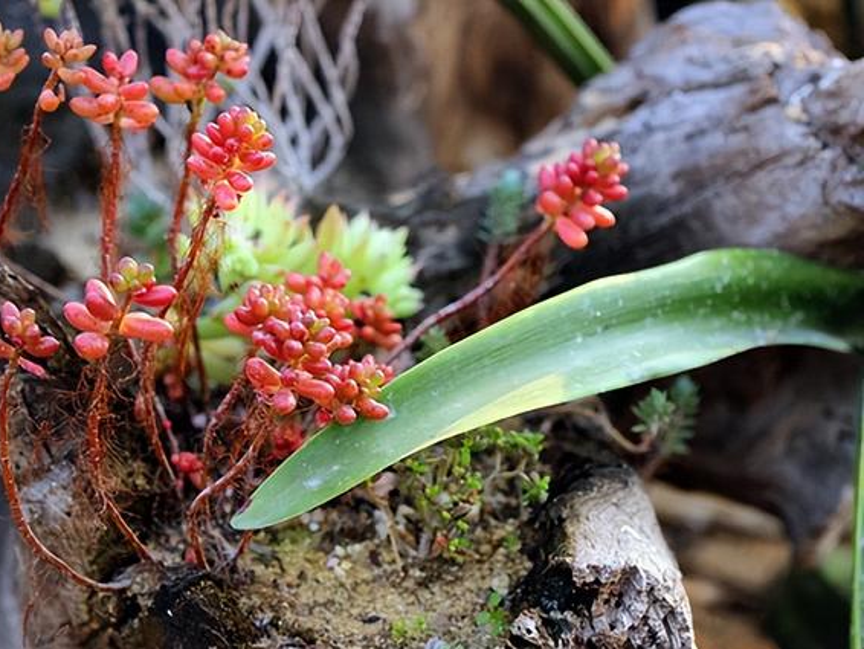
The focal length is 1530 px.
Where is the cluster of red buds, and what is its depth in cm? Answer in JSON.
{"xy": [309, 347], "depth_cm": 39.3}
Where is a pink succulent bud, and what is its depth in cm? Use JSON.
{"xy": [582, 191], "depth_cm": 45.3}
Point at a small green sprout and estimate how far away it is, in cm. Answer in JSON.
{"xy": [669, 416], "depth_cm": 47.8}
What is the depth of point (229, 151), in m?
0.393
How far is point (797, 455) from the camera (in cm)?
60.1
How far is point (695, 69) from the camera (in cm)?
57.3
